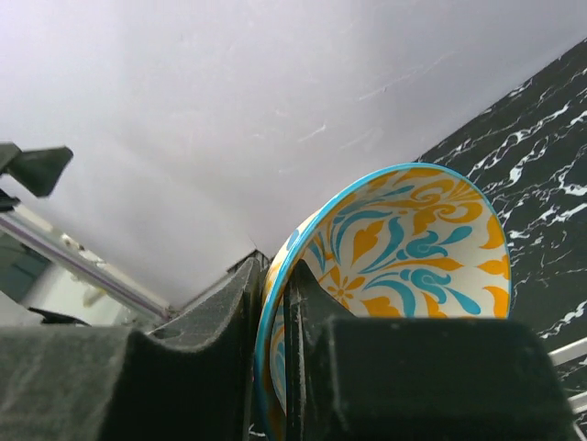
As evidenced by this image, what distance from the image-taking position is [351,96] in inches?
24.21

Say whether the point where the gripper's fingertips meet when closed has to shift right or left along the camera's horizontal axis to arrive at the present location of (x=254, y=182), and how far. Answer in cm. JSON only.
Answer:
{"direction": "left", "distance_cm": 7.1}

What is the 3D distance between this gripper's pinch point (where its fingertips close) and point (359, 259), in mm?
43

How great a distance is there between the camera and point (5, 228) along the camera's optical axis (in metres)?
0.679

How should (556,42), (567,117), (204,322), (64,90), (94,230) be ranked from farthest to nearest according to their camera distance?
(94,230)
(64,90)
(556,42)
(567,117)
(204,322)

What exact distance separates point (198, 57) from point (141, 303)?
1.870 feet

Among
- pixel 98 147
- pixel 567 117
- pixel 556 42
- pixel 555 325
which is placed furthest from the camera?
pixel 98 147

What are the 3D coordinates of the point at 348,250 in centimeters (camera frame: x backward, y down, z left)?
(-16.4, 1.2, -2.4)

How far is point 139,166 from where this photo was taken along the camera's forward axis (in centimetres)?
70.3

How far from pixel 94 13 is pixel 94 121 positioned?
7.13 inches

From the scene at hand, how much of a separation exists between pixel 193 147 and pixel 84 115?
0.197m

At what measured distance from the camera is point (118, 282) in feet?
2.705

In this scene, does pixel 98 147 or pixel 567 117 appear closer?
pixel 567 117

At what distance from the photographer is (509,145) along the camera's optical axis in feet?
1.666

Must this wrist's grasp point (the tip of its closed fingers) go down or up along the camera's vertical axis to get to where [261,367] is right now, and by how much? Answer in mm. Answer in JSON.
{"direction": "down", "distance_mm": 24}

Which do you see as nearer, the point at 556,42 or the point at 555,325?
the point at 555,325

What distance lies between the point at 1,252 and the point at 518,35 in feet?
3.895

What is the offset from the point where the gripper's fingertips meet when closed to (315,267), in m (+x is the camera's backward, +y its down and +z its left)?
(-0.007, 0.002, -0.017)

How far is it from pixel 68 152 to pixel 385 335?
521 mm

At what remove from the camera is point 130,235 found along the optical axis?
31.70 inches

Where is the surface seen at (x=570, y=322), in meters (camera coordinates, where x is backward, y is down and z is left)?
(-0.316, 0.087, -0.244)

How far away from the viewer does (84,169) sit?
2.323ft

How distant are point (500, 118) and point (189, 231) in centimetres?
62.7

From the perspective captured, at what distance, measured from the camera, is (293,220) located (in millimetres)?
770

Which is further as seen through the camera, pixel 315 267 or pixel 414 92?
pixel 414 92

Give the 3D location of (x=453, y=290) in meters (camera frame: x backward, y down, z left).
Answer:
(-0.166, 0.031, -0.074)

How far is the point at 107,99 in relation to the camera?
62.7 centimetres
